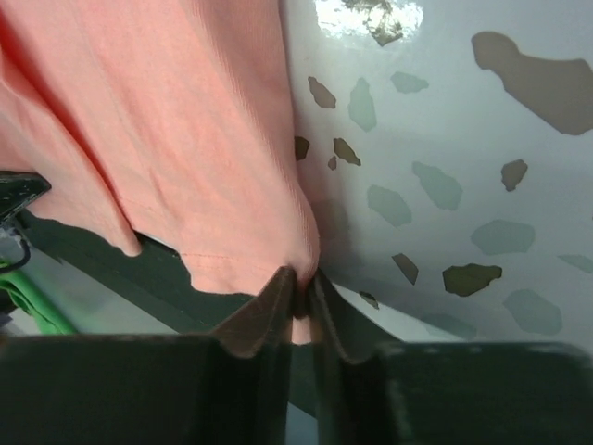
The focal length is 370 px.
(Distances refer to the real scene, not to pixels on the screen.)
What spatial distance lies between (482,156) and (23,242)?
53.7 centimetres

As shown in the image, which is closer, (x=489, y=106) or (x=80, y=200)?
(x=489, y=106)

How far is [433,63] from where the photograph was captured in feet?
0.260

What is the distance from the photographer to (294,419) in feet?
0.904

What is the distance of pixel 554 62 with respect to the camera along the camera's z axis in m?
0.068

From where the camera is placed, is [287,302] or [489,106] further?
[287,302]

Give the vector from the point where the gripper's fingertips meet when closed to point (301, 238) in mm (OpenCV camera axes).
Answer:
(1, -14, -23)

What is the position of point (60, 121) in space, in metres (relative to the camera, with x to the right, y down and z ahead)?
(-0.127, -0.055, 0.188)

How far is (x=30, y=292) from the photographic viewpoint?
672 mm

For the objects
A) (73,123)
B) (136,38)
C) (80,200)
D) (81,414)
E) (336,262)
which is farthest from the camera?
(80,200)

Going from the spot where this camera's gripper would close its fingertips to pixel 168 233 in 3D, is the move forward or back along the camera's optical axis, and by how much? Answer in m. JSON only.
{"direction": "forward", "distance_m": 0.044}

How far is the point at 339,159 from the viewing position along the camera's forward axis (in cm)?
11.0

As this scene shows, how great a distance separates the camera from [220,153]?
12.6 cm

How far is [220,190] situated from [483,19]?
0.326ft

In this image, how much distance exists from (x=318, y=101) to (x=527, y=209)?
0.061 metres

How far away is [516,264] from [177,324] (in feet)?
0.883

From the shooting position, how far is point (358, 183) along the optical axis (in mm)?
112

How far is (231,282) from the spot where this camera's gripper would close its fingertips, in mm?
47

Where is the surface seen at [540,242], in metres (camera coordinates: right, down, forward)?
(0.060, 0.004, 0.091)

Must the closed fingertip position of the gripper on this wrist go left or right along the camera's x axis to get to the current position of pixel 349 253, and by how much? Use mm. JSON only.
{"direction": "right", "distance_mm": 18}

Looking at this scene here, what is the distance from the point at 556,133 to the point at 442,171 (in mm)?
26

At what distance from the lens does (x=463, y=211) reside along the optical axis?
0.098 meters

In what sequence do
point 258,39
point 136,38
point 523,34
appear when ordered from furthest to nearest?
point 136,38
point 258,39
point 523,34

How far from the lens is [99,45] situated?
12.6 cm

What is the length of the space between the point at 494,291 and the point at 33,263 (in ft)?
1.997

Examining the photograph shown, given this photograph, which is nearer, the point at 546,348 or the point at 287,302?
the point at 546,348

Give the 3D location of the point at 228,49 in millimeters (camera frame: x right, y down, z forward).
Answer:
(-19, -46, 93)
